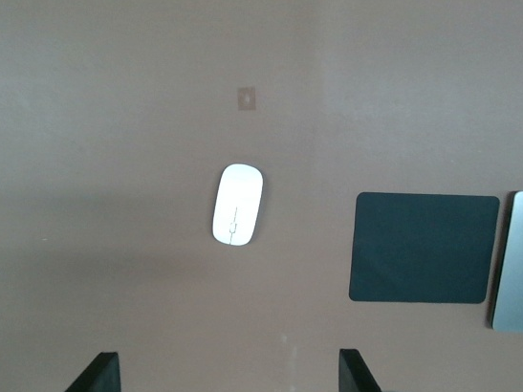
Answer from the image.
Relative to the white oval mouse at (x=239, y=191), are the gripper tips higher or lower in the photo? The gripper tips are lower in the photo.
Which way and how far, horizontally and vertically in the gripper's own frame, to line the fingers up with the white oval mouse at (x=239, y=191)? To center the white oval mouse at (x=239, y=191) on the tool axis, the gripper moves 1.1 centimetres to the left and 6.7 centimetres up.
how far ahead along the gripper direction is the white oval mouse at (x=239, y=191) The forward offset of the white oval mouse at (x=239, y=191) from the gripper's fingertips along the gripper's pointing direction is 35.5 centimetres.
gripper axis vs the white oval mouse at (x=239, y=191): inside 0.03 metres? Nope
